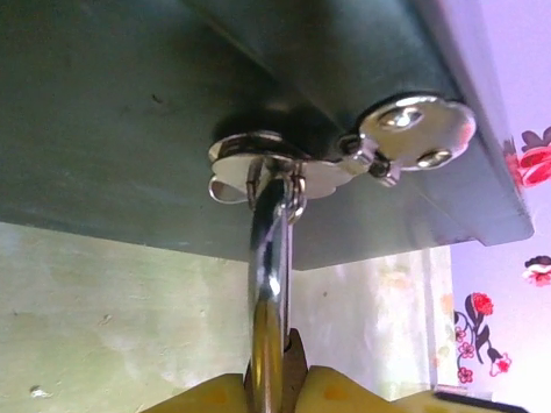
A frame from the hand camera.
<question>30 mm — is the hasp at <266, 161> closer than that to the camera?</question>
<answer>no</answer>
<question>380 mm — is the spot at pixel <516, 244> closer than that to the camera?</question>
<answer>no</answer>
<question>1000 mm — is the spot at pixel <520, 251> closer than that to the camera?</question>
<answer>yes</answer>
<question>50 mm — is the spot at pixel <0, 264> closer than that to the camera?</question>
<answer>no</answer>
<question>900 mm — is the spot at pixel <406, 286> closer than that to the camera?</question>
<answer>yes</answer>
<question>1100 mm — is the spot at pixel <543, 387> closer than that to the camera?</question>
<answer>yes</answer>
